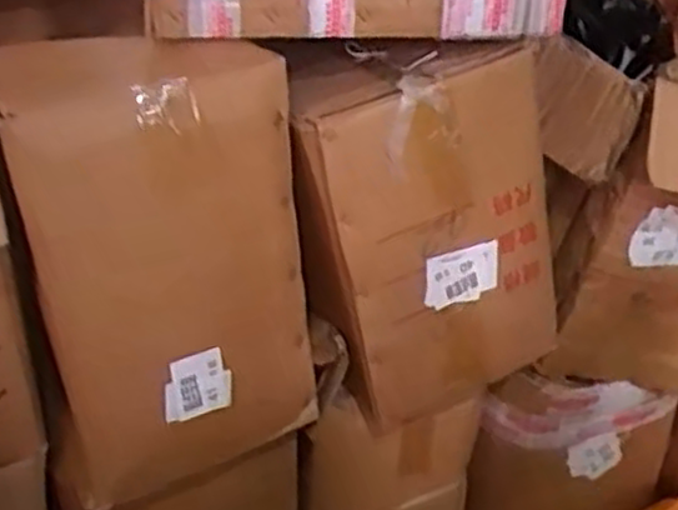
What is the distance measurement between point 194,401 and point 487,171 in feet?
1.420

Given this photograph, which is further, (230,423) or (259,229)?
(230,423)

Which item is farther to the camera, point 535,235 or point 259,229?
point 535,235

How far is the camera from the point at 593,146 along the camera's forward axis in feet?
4.011

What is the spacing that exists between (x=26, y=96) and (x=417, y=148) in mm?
419

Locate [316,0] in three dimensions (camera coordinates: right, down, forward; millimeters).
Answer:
(-24, -273, 953)

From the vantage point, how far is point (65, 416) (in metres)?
0.984

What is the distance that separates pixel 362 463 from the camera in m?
1.245

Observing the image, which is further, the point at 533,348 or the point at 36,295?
the point at 533,348

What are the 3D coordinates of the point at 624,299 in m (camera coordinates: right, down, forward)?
(0.395, 0.061, 1.226)

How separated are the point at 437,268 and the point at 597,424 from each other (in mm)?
445

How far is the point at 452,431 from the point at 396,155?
48.9 cm

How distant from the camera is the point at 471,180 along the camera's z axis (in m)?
1.052

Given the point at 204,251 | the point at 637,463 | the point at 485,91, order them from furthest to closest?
the point at 637,463
the point at 485,91
the point at 204,251

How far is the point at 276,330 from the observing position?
40.46 inches

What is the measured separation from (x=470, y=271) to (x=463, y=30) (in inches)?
11.47

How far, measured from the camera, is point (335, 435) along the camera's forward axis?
3.916 feet

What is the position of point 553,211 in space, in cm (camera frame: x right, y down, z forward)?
(30.5, -6.1, 125.8)

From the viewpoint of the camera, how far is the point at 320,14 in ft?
3.145

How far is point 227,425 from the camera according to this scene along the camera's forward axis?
1036 mm

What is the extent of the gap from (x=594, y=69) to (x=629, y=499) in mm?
705

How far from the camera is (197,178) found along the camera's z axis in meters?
0.877

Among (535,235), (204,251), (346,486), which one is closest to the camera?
(204,251)
